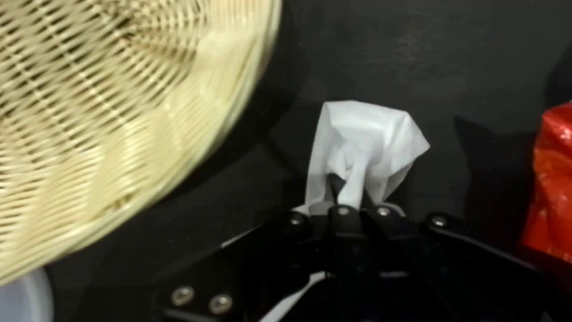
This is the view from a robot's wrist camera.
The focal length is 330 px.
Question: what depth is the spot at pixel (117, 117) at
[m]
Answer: 0.166 metres

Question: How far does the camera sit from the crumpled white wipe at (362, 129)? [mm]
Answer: 150 millimetres

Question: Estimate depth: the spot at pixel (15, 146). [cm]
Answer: 16.8 centimetres

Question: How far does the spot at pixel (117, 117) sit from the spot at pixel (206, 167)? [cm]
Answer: 5.1 centimetres

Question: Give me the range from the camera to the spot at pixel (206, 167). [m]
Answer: 0.173 metres

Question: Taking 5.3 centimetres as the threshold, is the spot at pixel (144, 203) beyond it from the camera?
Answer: Yep

